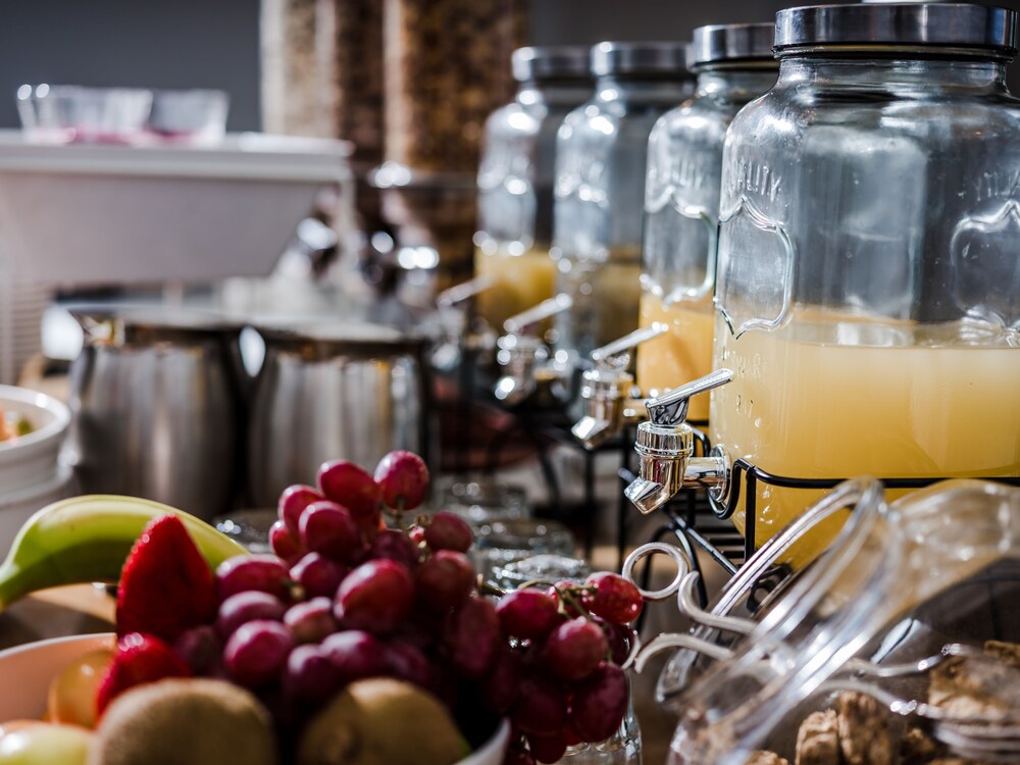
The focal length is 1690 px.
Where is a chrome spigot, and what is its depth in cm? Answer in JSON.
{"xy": [675, 449], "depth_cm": 72.3}
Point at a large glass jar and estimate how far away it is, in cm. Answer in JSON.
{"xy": [693, 204], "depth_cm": 85.9}
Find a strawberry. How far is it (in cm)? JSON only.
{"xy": [165, 583], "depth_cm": 63.5}
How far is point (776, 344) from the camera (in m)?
0.724
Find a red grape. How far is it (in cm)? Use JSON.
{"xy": [599, 703], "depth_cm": 62.8}
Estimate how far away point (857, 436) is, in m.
0.709
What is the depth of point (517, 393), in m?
0.973
